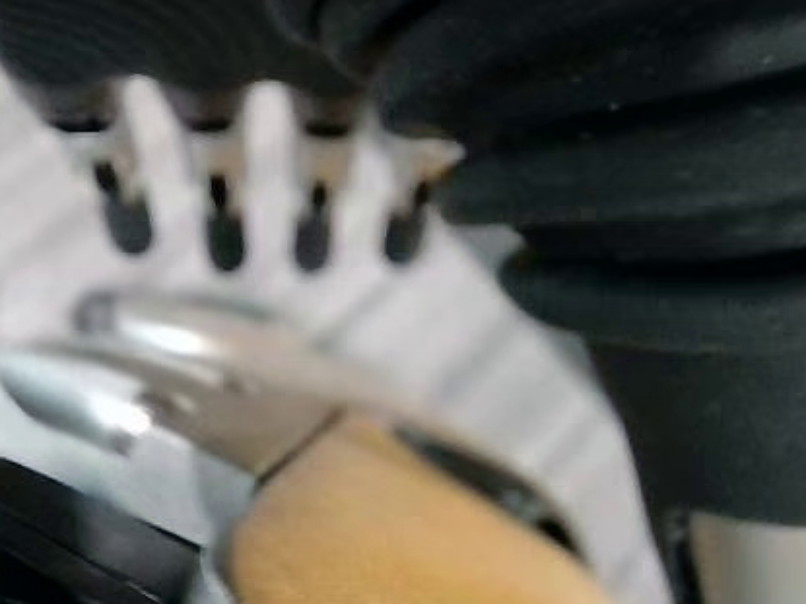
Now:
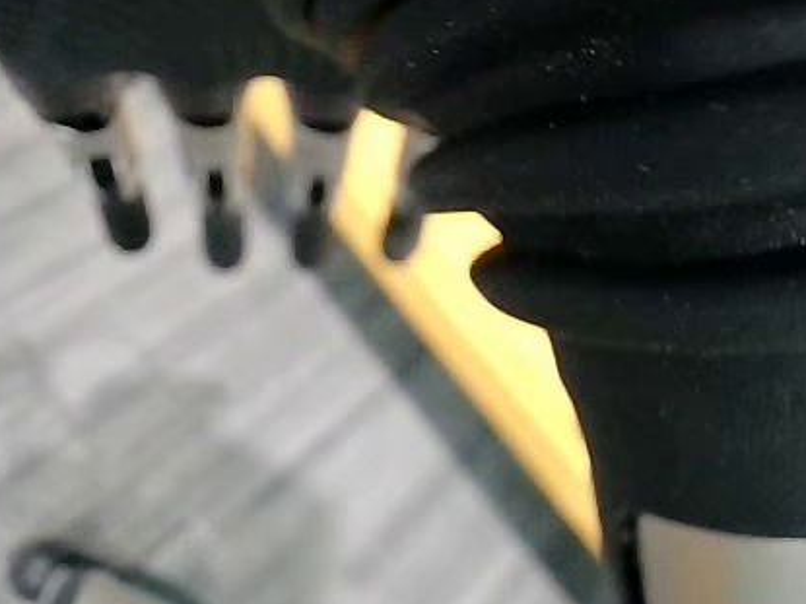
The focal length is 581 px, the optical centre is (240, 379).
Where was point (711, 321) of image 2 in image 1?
on the gripper
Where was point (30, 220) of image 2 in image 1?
hidden
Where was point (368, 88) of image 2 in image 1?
on the gripper
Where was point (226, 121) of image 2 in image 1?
on the gripper
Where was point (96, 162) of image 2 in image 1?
on the gripper
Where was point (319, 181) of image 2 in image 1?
on the gripper
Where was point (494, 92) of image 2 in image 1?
on the gripper
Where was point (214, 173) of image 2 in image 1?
on the gripper
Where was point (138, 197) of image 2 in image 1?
on the gripper
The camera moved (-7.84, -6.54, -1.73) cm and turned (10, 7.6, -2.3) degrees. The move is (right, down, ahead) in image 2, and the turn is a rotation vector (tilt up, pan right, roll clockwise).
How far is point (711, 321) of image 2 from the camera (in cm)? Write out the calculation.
Same point in image 1: it moves with the camera, so can't triangulate
Estimated depth ≈ 5.2 cm
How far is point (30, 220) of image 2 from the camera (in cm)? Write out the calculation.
Same point in image 1: hidden, so can't triangulate
Estimated depth ≈ 57.4 cm
